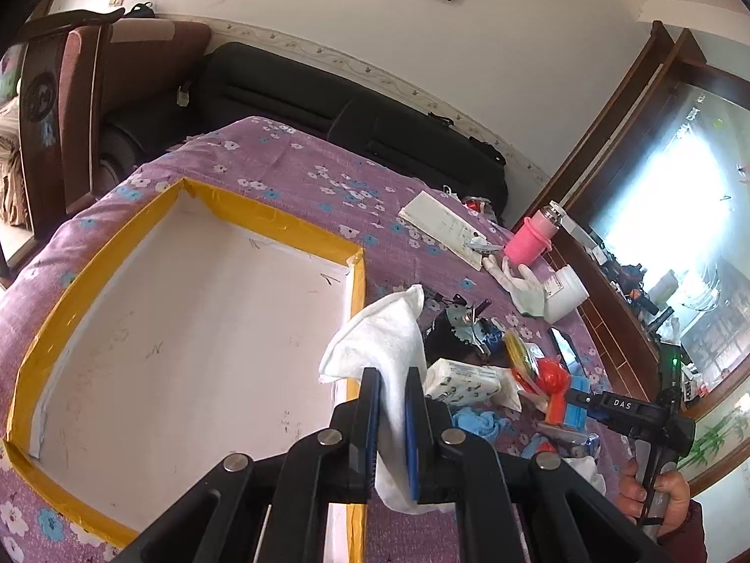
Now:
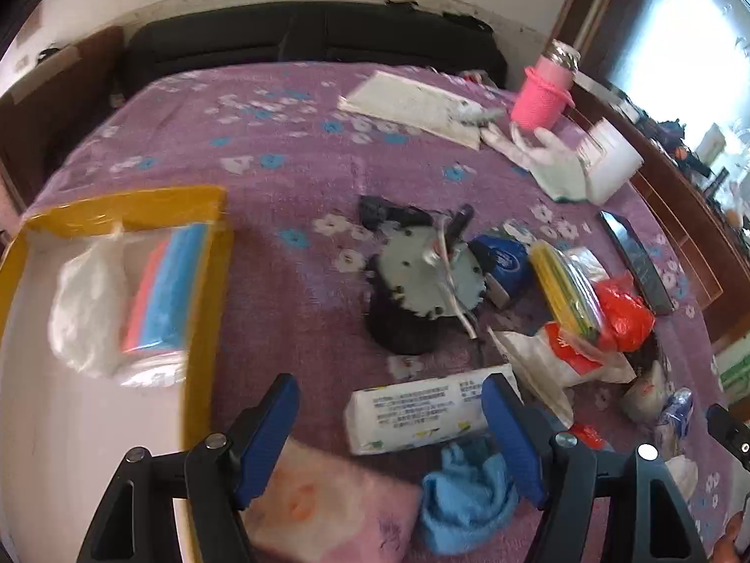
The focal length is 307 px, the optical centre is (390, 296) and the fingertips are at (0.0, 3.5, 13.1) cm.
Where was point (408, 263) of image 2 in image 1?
[456, 318]
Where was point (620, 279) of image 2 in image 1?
[553, 360]
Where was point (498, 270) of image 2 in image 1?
[487, 339]
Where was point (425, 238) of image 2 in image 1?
[463, 310]
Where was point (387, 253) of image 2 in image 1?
[449, 311]
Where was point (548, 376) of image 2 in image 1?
[511, 387]
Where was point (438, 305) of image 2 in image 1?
[468, 339]
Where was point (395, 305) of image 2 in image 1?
[451, 333]
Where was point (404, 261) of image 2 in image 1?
[455, 317]
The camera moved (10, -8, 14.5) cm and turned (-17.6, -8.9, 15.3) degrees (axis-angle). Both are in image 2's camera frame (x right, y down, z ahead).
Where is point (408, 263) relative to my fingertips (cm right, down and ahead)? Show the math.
Same point in image 1: (456, 318)
Lens distortion: small
With the camera's turn undone = (456, 318) rotated by (17.6, 8.9, -15.3) degrees = (502, 195)
Disparity in x = 502 − 408 = 94 px
Pixels from centre = 502 − 390 = 112 px
Depth = (focal length × move right − pixels from centre × move ahead) / disparity = (307 × 10 − 112 × 14.5) / 94 = (3070 − 1624) / 94 = 1446 / 94 = 15.4 cm
Right of the camera = (x − centre x) × depth / focal length = (408 − 390) × 15.4 / 307 = 0.9 cm
Down from the camera = (y − centre y) × depth / focal length = (263 − 296) × 15.4 / 307 = -1.7 cm
Offset = (right, down, depth) − fingertips = (0.9, -1.7, 15.4) − (0.0, 3.5, 13.1) = (0.9, -5.2, 2.3) cm
Would the fingertips close on that exact spot? no
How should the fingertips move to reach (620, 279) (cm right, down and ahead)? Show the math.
Same point in image 1: (553, 360)
Lens distortion: too large to triangulate
Depth by eye ≈ 19.4 cm
Right of the camera ≈ 18.4 cm
Down from the camera ≈ -1.4 cm
Offset = (right, down, depth) − fingertips = (18.4, -1.4, 19.4) − (0.0, 3.5, 13.1) = (18.4, -4.9, 6.3) cm
Would the fingertips close on that exact spot? no
